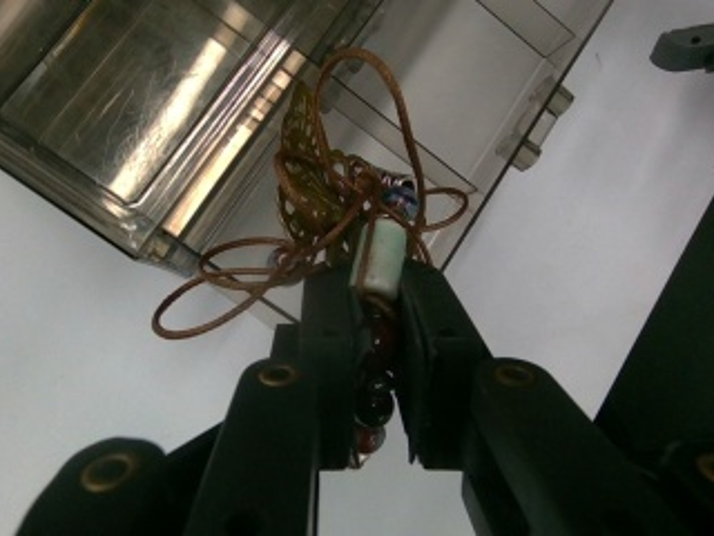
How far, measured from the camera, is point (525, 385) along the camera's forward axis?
71 millimetres

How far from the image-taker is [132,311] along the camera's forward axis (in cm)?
22.2

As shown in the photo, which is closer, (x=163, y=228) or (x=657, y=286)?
(x=163, y=228)

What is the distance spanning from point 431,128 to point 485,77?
0.143 ft

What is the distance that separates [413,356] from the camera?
8.5cm

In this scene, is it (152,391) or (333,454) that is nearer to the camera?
(333,454)

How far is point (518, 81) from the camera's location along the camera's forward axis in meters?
0.274

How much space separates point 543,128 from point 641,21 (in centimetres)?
17.7

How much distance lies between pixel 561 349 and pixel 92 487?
25.9 centimetres

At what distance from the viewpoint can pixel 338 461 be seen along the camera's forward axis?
77 mm

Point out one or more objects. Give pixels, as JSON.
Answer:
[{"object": "tangled brown cord necklace", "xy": [331, 213]}]

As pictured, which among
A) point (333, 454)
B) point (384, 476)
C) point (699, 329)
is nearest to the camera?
point (333, 454)

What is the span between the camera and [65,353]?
21.4cm

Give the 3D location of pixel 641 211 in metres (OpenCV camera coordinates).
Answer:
(0.161, -0.032, 0.286)

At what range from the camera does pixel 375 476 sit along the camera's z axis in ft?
0.796

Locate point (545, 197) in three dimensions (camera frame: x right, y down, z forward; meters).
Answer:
(0.103, -0.039, 0.273)

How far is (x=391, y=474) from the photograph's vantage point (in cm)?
24.4

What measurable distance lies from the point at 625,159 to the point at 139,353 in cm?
28.2
